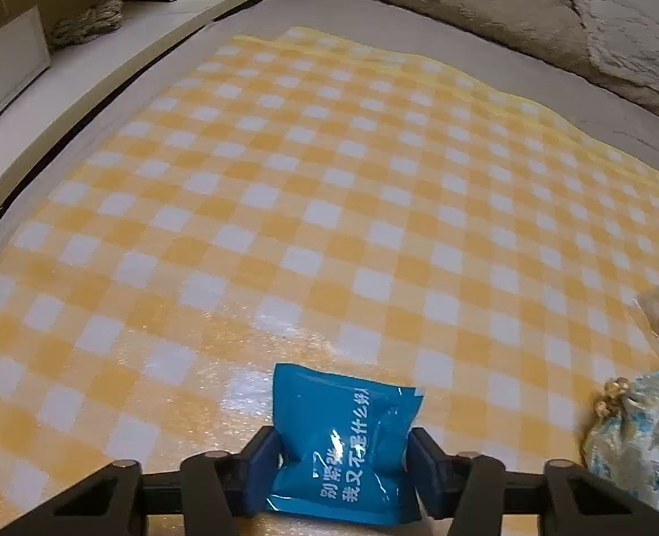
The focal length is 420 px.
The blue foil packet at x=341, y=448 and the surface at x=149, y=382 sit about 0.090 meters from each other.
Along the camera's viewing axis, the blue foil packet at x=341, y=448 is 0.138 meters out.
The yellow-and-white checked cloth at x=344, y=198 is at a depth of 0.264 meters.
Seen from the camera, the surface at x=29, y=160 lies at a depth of 0.243 meters.
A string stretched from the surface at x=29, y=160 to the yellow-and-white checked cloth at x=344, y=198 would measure 0.230 meters.
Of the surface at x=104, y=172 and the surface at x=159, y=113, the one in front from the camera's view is the surface at x=104, y=172.
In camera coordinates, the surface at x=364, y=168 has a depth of 0.290 meters.
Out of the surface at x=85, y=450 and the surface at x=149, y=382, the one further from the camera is the surface at x=149, y=382.
